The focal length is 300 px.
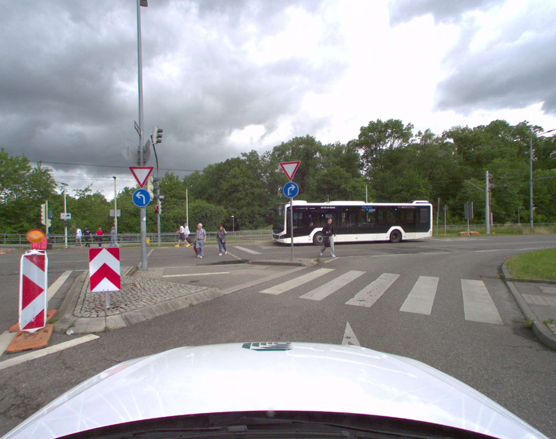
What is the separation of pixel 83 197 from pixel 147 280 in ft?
123

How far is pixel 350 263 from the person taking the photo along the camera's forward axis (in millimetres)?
11328

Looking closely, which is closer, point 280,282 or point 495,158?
point 280,282

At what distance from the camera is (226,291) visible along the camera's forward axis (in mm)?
6742

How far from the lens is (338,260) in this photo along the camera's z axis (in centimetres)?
1231

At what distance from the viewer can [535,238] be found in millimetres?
25181

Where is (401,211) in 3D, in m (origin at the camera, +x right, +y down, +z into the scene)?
(10.04, -0.58, 25.21)

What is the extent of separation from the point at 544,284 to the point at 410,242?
610 inches

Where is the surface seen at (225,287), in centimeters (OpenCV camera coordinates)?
(-129, 165, 725)

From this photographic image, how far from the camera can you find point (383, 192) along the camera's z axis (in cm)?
6939

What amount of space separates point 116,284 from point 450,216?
6108 centimetres

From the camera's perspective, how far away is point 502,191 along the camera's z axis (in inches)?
2267

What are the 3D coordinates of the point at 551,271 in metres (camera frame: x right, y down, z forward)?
(7.25, 1.38, 8.38)

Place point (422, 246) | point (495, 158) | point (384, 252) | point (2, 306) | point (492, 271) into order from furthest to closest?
point (495, 158)
point (422, 246)
point (384, 252)
point (492, 271)
point (2, 306)

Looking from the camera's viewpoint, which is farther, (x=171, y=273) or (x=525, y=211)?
(x=525, y=211)

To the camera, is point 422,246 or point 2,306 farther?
point 422,246

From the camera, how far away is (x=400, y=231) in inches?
888

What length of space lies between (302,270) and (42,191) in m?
37.4

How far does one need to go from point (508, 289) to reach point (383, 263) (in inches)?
175

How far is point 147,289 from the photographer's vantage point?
20.8 feet

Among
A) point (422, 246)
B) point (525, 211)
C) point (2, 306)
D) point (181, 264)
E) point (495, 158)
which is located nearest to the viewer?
point (2, 306)

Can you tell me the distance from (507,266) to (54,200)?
138ft

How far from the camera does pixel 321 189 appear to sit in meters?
50.3
